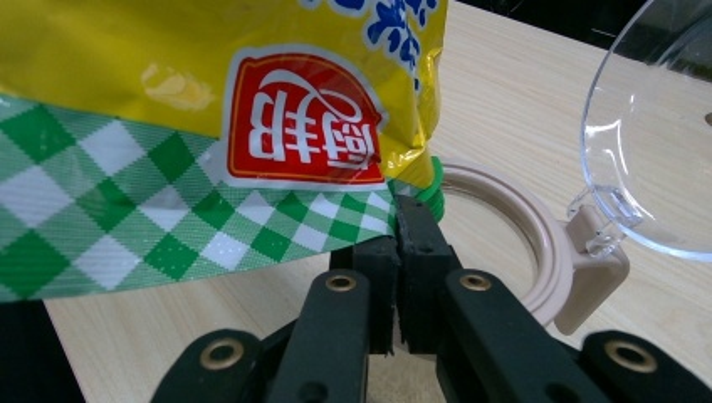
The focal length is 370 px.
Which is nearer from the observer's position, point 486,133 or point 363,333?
point 363,333

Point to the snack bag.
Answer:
(209,108)

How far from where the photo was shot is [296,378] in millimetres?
50

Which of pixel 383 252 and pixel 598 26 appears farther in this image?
pixel 598 26

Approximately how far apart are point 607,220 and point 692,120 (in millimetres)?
41

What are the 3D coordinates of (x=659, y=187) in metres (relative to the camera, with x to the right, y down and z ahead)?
(0.098, -0.004, 0.116)

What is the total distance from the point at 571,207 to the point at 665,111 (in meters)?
0.042

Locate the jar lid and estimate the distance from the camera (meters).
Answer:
(655, 126), 0.121 meters

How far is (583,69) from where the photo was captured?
1.370 ft

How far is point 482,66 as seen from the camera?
416 mm

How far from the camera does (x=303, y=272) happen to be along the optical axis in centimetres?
22.2

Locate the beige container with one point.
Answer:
(513, 234)

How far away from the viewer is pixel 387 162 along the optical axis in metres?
0.095

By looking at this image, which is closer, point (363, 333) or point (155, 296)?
point (363, 333)

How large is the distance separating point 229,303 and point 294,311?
0.124 ft

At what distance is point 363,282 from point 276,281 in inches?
6.20

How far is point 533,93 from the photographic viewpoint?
37.7 cm

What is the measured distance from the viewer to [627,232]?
11.3cm

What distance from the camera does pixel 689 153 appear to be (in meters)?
0.115

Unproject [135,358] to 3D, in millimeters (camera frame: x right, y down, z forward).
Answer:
(-112, 80, 185)
